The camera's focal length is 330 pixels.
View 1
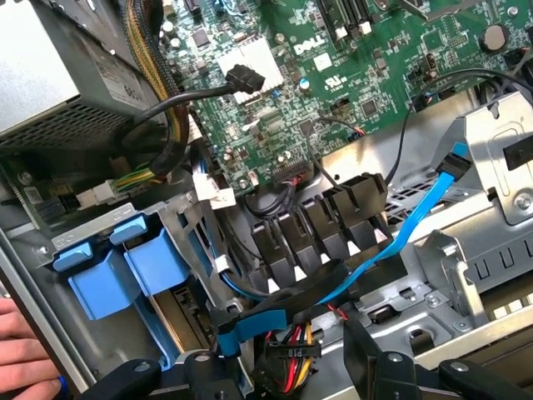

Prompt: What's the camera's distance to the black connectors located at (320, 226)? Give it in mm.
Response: 229 mm

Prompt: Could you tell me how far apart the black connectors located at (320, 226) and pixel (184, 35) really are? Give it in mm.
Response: 199 mm

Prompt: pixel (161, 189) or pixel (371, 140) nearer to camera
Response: pixel (161, 189)

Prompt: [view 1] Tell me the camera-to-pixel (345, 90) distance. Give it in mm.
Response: 290 mm

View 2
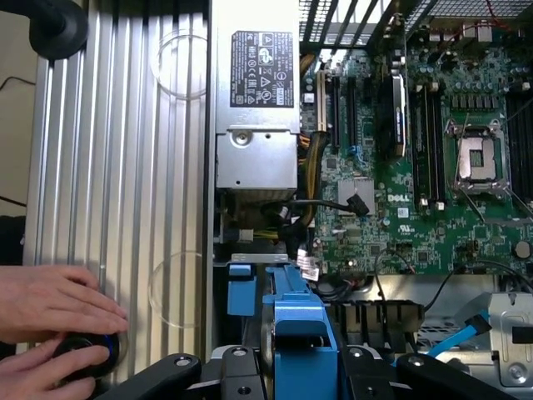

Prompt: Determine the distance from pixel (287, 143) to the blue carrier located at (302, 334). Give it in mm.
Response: 180 mm

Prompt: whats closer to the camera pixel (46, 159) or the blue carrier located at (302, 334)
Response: the blue carrier located at (302, 334)

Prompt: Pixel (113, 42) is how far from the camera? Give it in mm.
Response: 443 mm

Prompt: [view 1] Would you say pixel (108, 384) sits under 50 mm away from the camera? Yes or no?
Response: no

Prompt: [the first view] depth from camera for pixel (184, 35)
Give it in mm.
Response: 278 mm

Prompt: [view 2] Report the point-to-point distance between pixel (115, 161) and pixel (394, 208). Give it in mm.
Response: 362 mm

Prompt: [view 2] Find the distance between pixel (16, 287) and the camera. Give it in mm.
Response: 335 mm

